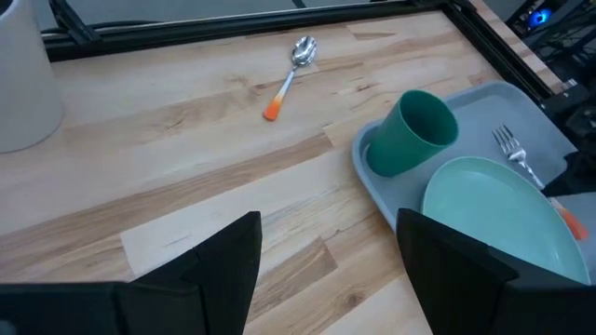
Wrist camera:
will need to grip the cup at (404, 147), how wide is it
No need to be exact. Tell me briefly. Approximately 7 centimeters.
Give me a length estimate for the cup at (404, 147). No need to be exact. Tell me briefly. Estimated 11 centimeters.
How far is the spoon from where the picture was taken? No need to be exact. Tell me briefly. Close to 46 centimeters.
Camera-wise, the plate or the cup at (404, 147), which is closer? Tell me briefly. the cup
